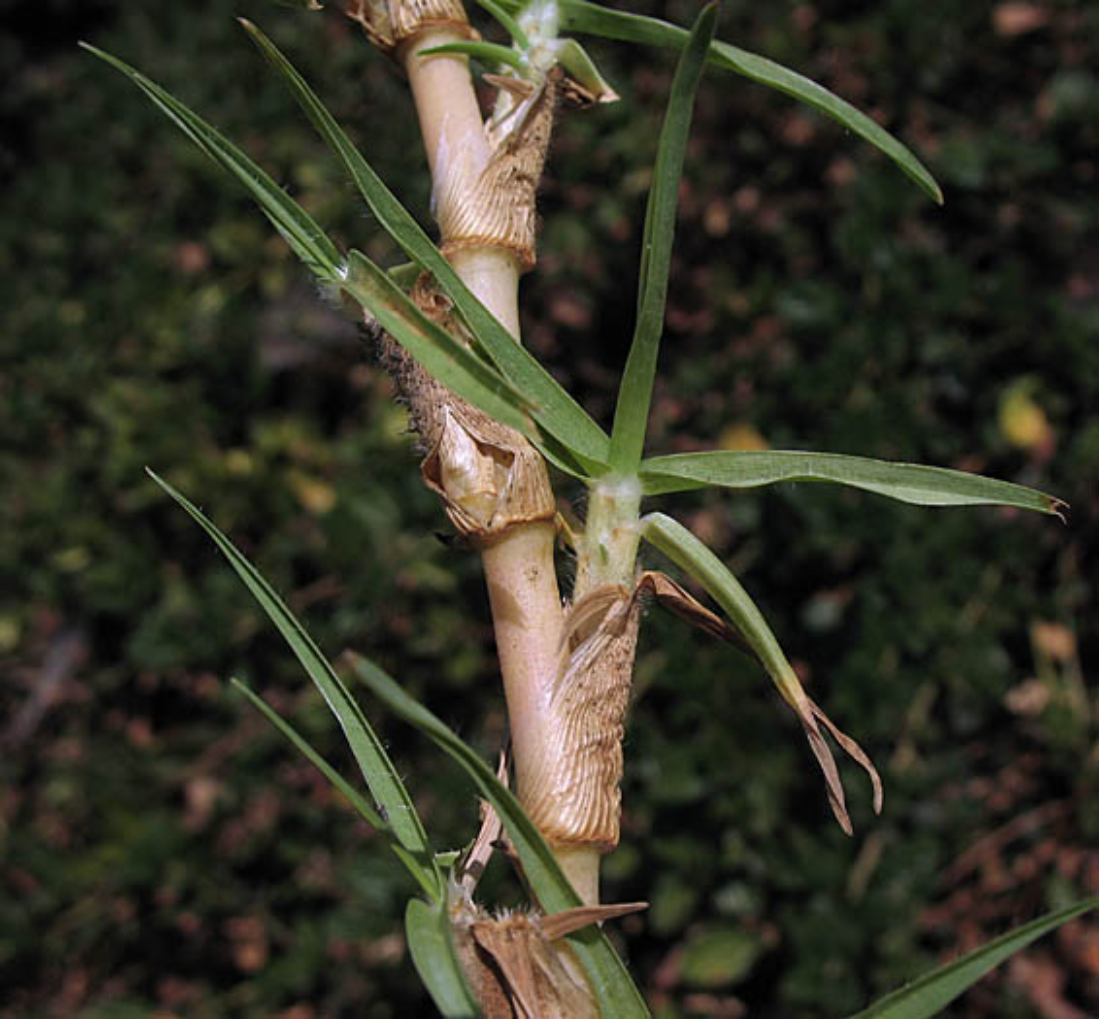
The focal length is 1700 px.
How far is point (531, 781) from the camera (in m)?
0.095
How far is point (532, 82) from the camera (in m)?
0.105
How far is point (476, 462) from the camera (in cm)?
9.8
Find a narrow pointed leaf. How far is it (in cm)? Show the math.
Position in the image: (453, 286)
Edges: (243, 22), (604, 468)
Span in the image = √((604 - 243)² + (468 - 22)²) = 574 px
Physical span ≈ 3.2 cm
Distance = focal length · physical span / span in the image = 1700 · 3.2 / 574 = 9.5 cm
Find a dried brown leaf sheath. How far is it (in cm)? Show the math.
Position in the image: (585, 724)
Edges: (564, 845), (608, 585)
Span in the image = √((608 - 564)² + (845 - 585)²) = 264 px
Physical span ≈ 1.5 cm
Distance = focal length · physical span / span in the image = 1700 · 1.5 / 264 = 9.7 cm
